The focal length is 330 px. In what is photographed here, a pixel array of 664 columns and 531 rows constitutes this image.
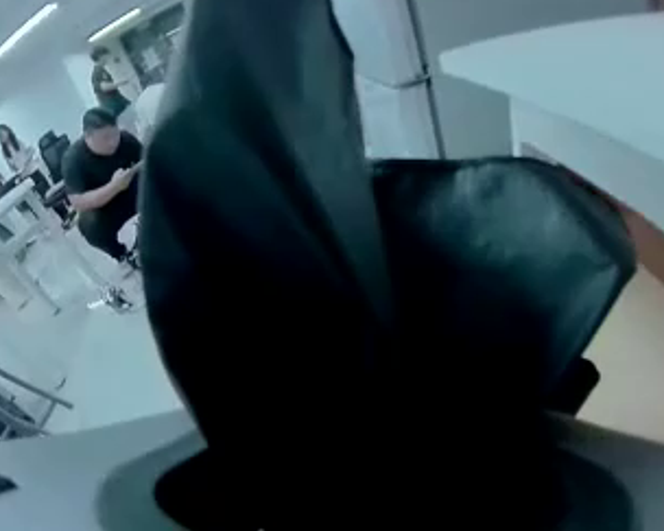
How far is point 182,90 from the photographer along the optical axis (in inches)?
2.45

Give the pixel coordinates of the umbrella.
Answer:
(302, 307)

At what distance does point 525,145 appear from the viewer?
27.0cm

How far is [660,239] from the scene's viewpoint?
21.5 centimetres

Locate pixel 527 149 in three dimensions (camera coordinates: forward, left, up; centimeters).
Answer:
(27.1, -18.7, 11.0)

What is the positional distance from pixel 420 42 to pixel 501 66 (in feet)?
0.83

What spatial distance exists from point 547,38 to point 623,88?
0.477 feet

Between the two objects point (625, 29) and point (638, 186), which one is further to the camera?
point (625, 29)

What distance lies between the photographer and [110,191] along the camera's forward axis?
164.0 centimetres

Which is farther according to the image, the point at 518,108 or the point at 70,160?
the point at 70,160

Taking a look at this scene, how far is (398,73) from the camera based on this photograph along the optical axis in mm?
411

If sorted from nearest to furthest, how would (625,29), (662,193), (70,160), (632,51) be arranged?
(662,193)
(632,51)
(625,29)
(70,160)

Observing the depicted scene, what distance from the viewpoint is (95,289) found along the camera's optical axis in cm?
193.6

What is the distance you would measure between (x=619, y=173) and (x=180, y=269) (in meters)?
0.24

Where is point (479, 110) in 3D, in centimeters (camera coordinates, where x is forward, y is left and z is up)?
(44.6, -22.8, 24.1)

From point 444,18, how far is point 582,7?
0.26m

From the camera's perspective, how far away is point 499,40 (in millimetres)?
237

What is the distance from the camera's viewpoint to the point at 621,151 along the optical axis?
148 millimetres
